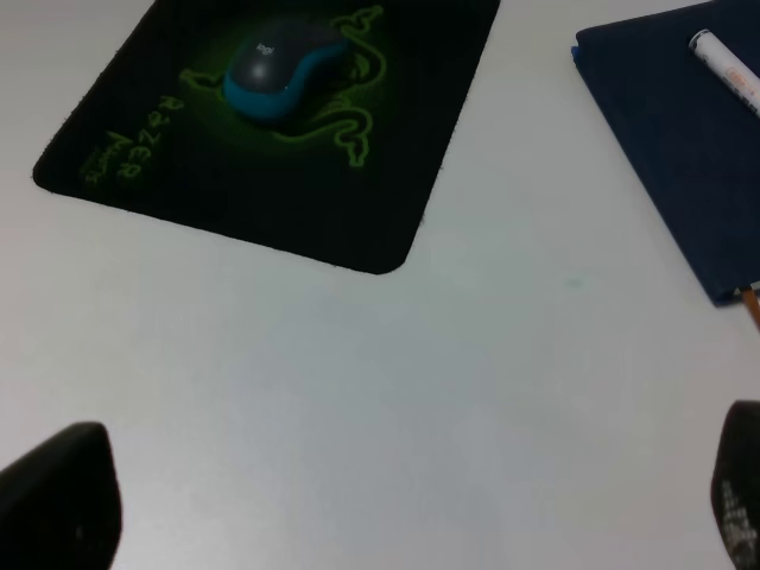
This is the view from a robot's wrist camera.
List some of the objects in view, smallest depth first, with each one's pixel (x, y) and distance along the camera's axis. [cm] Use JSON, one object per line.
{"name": "dark blue notebook", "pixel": [694, 146], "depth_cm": 43.1}
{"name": "black mouse pad", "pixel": [348, 181], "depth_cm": 44.4}
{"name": "blue computer mouse", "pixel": [267, 78], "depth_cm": 44.9}
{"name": "white marker pen", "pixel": [713, 52], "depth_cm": 45.6}

